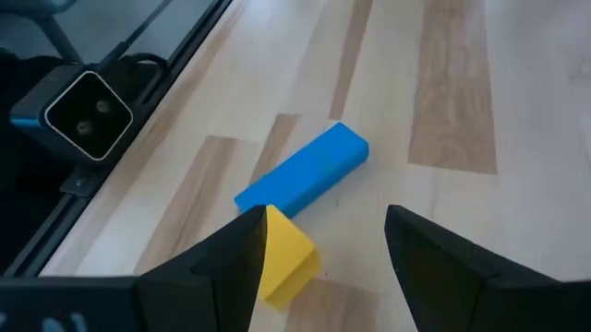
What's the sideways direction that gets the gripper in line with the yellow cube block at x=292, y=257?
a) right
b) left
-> b
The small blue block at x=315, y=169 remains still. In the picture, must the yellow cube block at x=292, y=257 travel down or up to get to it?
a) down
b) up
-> b
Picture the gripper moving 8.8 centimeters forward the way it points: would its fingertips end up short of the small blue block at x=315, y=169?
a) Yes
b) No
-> b
